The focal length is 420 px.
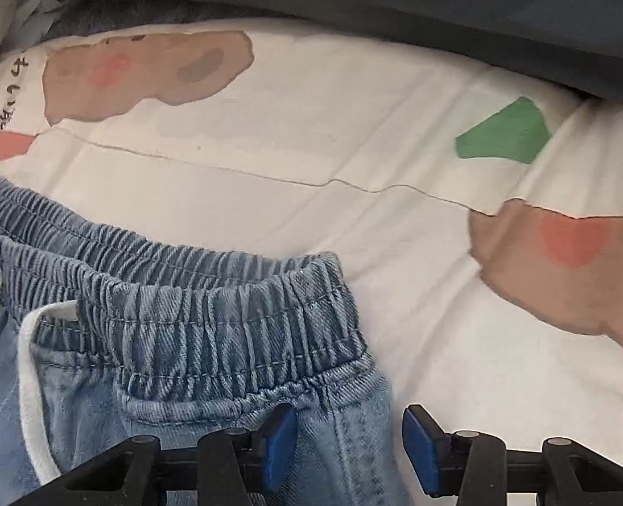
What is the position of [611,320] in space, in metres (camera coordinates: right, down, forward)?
(0.121, 0.024, 0.140)

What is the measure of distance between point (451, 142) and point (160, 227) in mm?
142

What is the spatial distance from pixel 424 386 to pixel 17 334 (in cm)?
18.2

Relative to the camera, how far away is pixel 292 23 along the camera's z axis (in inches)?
9.52

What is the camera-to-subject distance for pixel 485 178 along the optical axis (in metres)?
0.177

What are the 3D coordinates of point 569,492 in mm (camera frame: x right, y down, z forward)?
(46, 42, 56)

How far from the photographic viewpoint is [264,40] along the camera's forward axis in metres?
0.239

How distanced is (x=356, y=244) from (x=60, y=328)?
128mm

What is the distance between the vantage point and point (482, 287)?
16.1 centimetres

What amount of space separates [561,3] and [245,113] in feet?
0.529

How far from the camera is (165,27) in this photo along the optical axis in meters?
0.269

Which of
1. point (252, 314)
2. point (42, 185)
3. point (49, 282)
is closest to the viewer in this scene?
point (252, 314)

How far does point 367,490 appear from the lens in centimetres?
11.6

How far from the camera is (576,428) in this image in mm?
131

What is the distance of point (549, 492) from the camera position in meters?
0.064

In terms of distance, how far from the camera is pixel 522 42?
167 millimetres

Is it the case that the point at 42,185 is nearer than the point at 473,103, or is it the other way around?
the point at 473,103

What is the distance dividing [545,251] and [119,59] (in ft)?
0.957

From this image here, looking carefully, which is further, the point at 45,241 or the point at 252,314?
the point at 45,241

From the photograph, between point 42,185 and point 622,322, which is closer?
point 622,322

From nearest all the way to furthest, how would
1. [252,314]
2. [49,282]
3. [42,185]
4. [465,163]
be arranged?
1. [252,314]
2. [49,282]
3. [465,163]
4. [42,185]

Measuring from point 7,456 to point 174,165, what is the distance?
162 millimetres

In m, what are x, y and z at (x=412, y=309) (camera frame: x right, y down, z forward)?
(0.040, 0.022, 0.163)
